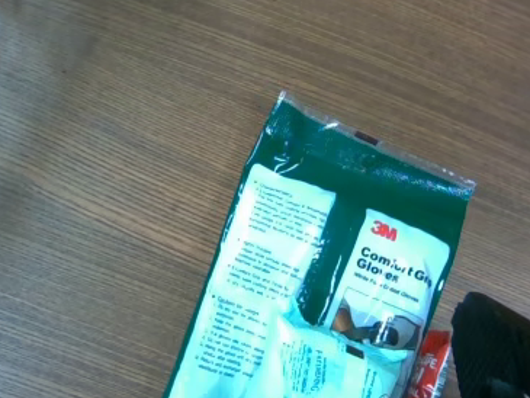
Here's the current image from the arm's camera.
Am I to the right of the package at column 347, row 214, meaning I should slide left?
No
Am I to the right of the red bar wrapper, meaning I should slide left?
No
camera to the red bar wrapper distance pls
24.5 cm
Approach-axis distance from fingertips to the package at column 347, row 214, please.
15.9 cm
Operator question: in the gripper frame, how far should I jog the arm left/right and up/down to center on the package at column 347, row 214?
Right by 8.0 cm, down by 7.7 cm
